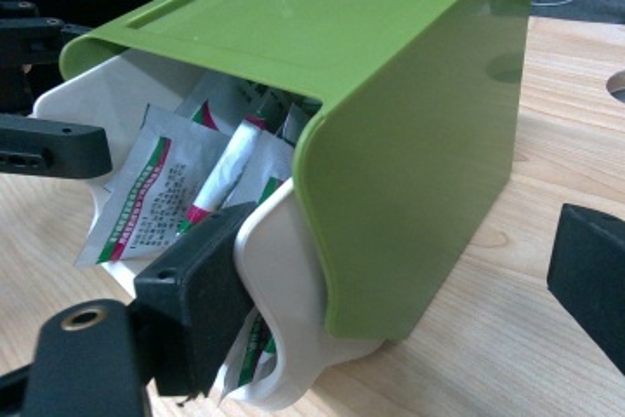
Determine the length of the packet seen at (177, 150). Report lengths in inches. 3
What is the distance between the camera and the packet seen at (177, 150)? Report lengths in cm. 16
